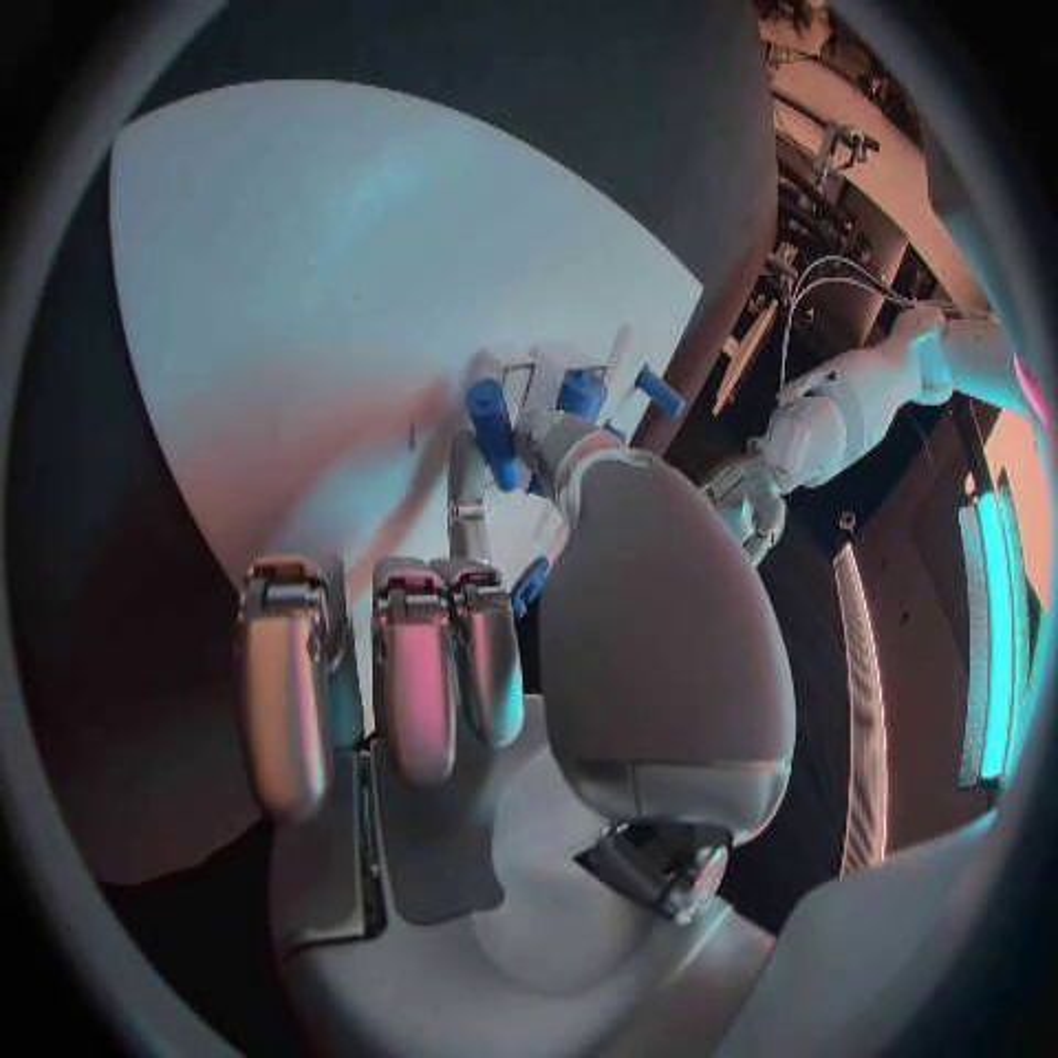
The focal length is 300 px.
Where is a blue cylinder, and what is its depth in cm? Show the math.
Pixel: (655, 386)
Edge pixels: (639, 371), (681, 414)
Size in the image = sqrt((681 - 639)^2 + (414 - 371)^2) = 60 px
Real size: about 4.5 cm
Distance = focal length * real size / size in the image = 300 * 4.5 / 60 = 22.5 cm
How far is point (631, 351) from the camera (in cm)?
20.8
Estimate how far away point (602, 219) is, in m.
0.109
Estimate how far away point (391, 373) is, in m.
0.090
